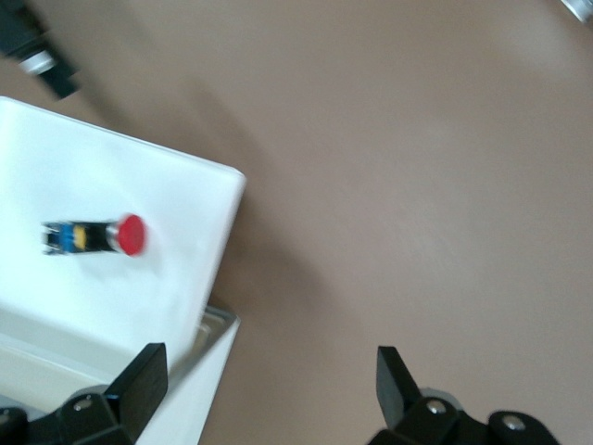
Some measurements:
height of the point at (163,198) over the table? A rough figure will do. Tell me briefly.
It's 14 cm up.
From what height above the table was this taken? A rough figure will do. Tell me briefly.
The camera is at 46 cm.
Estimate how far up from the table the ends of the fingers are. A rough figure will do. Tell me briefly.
The tips are 31 cm up.
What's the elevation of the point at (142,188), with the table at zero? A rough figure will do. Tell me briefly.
It's 14 cm up.
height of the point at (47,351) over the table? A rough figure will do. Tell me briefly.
Its height is 15 cm.
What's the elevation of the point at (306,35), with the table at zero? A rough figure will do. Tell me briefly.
Its height is 0 cm.
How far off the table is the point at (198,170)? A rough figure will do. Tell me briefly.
Its height is 14 cm.
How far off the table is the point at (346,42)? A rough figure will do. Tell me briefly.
It's 0 cm up.
